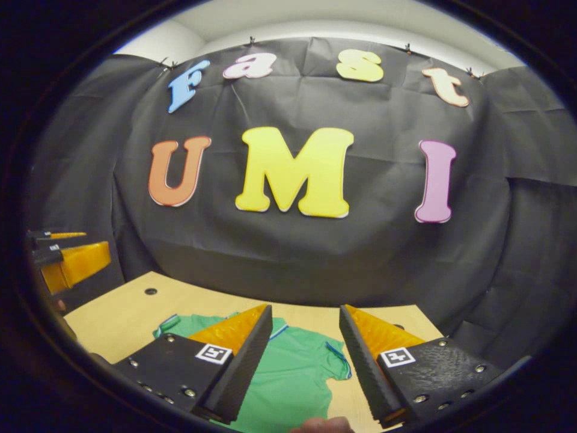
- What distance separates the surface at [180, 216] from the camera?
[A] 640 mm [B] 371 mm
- [A]
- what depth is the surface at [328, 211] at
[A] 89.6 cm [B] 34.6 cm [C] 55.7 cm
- [C]
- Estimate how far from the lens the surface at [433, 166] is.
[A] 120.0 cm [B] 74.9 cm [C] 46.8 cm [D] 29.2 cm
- [C]
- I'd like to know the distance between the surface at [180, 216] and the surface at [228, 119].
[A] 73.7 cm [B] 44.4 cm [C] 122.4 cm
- [B]
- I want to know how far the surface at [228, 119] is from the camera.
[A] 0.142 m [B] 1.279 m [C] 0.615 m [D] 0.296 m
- [C]
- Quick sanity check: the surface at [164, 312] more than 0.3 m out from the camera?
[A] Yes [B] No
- [A]
